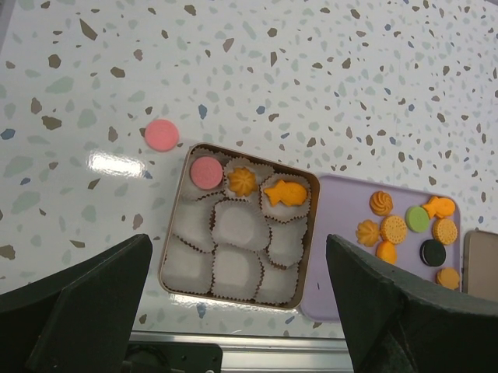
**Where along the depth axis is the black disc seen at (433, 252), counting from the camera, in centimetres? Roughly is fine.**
51 cm

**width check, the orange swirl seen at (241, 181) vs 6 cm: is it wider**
No

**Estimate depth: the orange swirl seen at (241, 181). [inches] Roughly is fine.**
17 in

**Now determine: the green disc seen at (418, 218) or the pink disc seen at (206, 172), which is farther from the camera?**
The green disc

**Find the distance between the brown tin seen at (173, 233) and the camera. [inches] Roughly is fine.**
16 in

